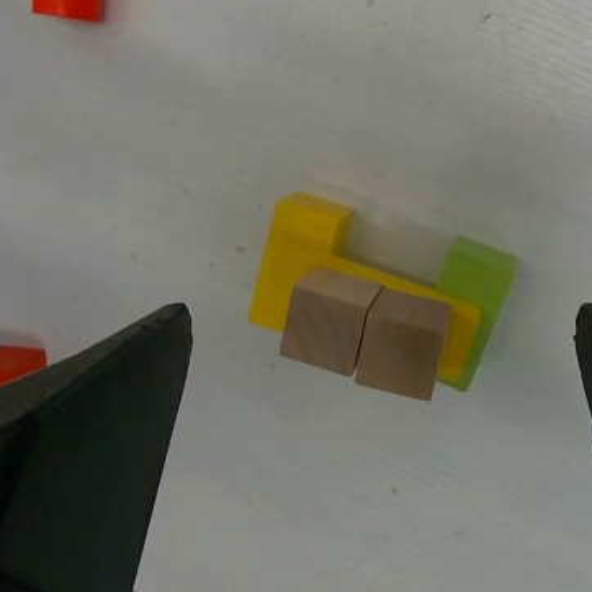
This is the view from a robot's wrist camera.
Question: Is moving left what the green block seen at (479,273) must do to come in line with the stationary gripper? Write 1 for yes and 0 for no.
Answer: 1

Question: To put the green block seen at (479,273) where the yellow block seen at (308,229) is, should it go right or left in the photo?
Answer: left

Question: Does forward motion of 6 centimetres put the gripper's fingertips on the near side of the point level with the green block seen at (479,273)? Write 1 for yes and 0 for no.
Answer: 0

